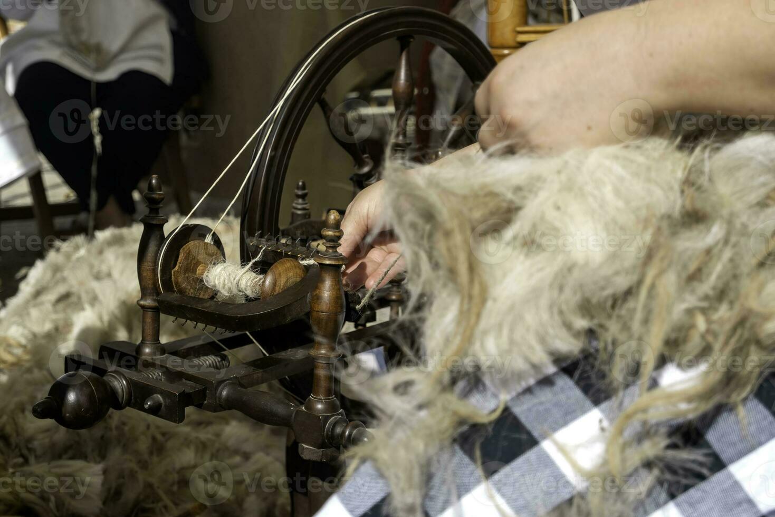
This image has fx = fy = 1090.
Relative to the camera, the spinning wheel spoke located at 402,97 sits at a depth of 1.60 metres.
In camera coordinates, the spot at 618,441 has a depth of 0.86 metres.
Relative to the camera, the spot at 433,242 sits at a depth of 0.88 metres.
The camera sees the spot at 750,164 at a depth of 0.89 metres.
